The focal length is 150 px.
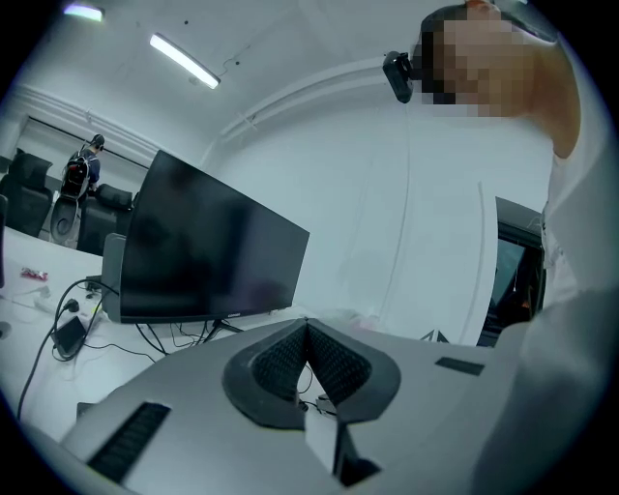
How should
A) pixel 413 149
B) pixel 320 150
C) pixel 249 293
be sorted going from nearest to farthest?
pixel 249 293 < pixel 413 149 < pixel 320 150

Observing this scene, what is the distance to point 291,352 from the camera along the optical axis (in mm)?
82

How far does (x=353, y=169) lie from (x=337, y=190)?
22.7cm

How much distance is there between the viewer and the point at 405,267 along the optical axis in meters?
0.76

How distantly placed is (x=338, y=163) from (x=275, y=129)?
160.3cm

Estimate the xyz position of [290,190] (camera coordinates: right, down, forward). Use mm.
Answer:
(-164, -570, 1387)

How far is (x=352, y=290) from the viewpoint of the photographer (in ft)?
2.93

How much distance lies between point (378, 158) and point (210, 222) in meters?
1.22

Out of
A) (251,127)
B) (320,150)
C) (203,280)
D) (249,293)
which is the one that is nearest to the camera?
(203,280)

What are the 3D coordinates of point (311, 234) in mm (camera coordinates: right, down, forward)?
(37, -110, 1150)

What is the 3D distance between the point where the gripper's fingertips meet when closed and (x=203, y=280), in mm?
335

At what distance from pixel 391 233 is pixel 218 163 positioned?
10.906ft

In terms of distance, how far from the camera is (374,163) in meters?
0.98

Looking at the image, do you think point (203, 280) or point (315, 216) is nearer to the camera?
point (203, 280)

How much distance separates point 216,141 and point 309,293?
3188 mm

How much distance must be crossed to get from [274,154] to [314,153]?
69.8 cm

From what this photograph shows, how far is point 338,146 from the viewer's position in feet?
3.95

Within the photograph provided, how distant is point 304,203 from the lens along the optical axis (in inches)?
49.76

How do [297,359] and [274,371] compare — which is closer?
[274,371]

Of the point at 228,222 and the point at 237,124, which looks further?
the point at 237,124

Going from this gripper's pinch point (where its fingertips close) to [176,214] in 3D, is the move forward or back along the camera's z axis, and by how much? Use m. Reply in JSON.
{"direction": "forward", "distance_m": 0.130}

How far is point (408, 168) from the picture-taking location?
2.745ft

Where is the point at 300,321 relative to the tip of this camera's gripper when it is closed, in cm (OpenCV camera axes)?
(-1.3, 0.0, -1.0)

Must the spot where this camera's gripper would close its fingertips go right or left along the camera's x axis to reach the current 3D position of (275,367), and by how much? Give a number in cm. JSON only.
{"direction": "left", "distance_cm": 2.6}

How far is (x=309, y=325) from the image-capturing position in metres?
0.10

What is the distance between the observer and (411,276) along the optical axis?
0.73m

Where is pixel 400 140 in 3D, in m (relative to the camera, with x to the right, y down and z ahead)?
(0.749, -0.863, 0.892)
